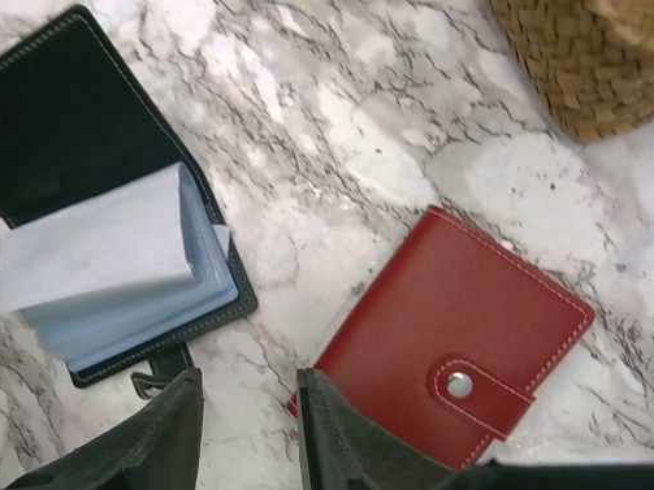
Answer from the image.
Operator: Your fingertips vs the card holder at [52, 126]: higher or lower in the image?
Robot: lower
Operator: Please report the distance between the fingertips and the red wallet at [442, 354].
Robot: 8.8 cm
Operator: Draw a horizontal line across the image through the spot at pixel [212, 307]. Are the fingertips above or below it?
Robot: below
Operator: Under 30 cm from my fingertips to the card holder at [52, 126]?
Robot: yes
